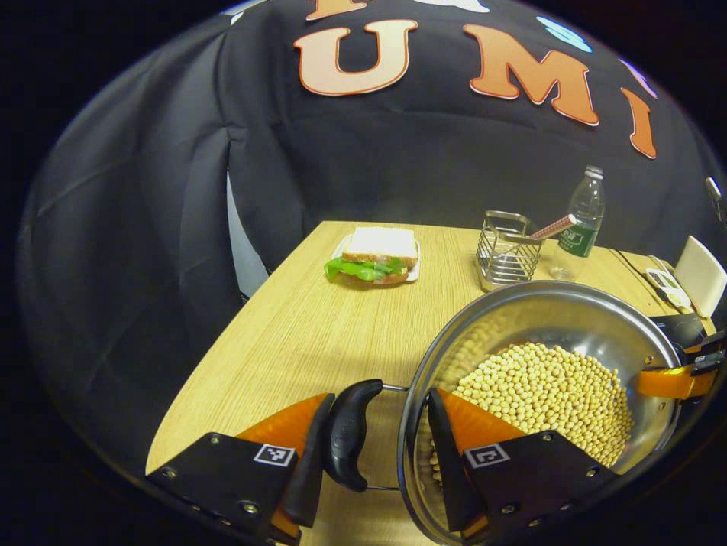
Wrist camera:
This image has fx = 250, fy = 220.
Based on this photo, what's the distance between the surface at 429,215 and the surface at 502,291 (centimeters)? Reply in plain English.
The 3D distance between the surface at 429,215 and the surface at 502,291 comes to 43.1 cm.

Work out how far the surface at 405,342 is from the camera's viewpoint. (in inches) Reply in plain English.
The camera is separated from the surface at 405,342 by 9.4 in.

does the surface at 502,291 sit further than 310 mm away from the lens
No

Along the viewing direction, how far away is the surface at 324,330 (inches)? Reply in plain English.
The range from the camera to the surface at 324,330 is 10.3 in.

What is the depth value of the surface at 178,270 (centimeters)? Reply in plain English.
From where the picture was taken, the surface at 178,270 is about 49.5 cm away.

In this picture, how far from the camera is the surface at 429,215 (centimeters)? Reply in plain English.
The distance between the lens and the surface at 429,215 is 56.4 cm.

